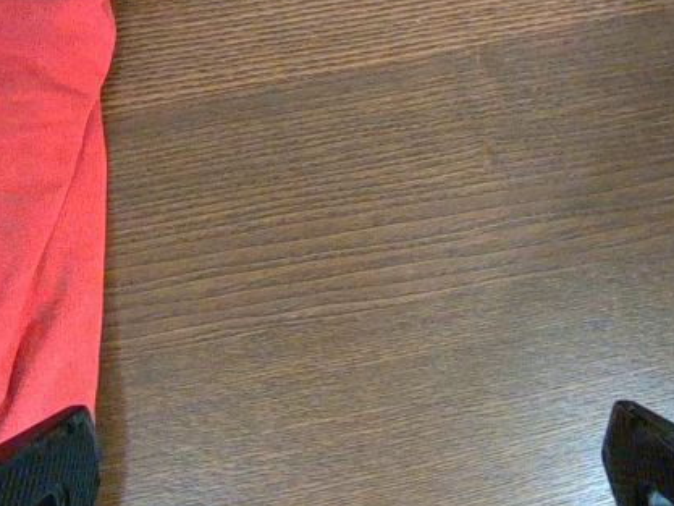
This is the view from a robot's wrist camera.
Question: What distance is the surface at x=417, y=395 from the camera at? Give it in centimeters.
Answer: 23.4 cm

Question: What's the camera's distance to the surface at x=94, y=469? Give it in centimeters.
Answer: 9.7 cm

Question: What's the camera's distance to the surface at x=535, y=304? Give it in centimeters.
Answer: 23.2 cm

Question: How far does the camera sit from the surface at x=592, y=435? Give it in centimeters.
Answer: 23.6 cm

